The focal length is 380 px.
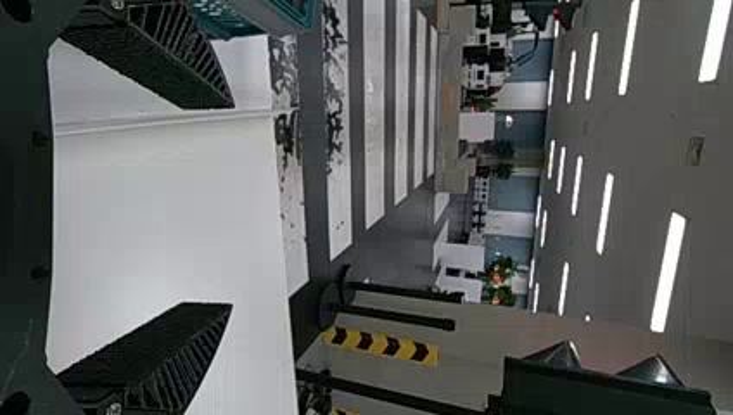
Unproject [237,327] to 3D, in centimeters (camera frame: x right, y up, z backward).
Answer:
(-18.6, -17.6, -53.8)

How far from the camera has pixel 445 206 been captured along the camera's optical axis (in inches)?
321.68

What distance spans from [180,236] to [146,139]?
11.5 cm

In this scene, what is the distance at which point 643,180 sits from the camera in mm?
4343

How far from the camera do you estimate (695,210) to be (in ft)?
10.358

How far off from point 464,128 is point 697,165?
5469 mm

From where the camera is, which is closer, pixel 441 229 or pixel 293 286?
pixel 293 286

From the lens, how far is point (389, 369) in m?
2.554

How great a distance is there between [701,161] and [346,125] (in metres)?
3.006

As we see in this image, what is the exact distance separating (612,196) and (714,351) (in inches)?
140.49

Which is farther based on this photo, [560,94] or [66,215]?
[560,94]

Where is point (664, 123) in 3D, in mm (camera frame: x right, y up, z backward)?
(3139, 867, -3912)

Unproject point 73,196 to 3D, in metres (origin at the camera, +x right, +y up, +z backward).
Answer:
(-0.253, 0.008, -0.320)

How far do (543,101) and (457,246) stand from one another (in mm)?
8980

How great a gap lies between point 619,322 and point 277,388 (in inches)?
214.28

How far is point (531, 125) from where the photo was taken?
14.023 m

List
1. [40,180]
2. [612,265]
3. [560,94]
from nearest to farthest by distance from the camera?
[40,180] → [612,265] → [560,94]

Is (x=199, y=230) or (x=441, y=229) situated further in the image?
(x=441, y=229)

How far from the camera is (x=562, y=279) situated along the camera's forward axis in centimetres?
846.1

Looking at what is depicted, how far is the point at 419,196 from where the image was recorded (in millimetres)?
5425

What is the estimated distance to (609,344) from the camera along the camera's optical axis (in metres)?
2.469

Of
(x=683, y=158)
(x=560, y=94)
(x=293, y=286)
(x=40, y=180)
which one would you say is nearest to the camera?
(x=40, y=180)

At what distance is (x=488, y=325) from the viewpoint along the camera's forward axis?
8.950ft
